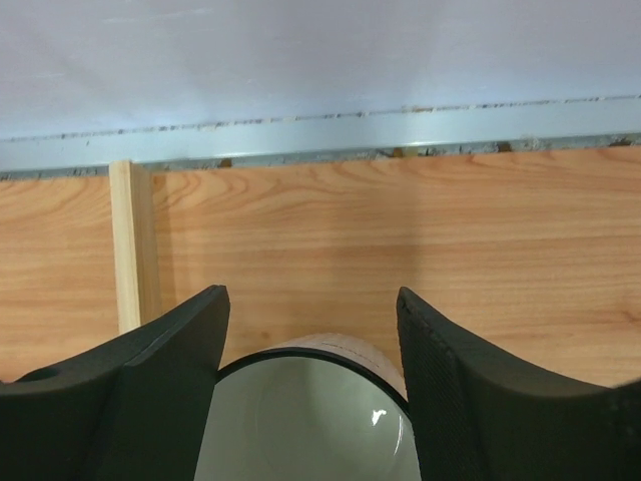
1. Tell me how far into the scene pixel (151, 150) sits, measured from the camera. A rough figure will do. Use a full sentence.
The distance between the lens and pixel (151, 150) is 270 mm.
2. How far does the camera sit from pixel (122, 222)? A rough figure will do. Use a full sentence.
The estimated depth of pixel (122, 222) from the camera is 227 mm.
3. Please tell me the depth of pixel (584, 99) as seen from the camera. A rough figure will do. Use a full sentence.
From where the picture was taken, pixel (584, 99) is about 236 mm away.
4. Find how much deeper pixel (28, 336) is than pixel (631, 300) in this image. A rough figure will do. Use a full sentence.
Pixel (28, 336) is farther from the camera than pixel (631, 300) by 39 mm.
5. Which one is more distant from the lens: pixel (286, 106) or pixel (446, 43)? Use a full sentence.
Of the pair pixel (286, 106) and pixel (446, 43), the one farther out is pixel (286, 106).
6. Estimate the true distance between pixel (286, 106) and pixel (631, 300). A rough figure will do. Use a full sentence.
As the crow flies, pixel (286, 106) to pixel (631, 300) is 207 mm.
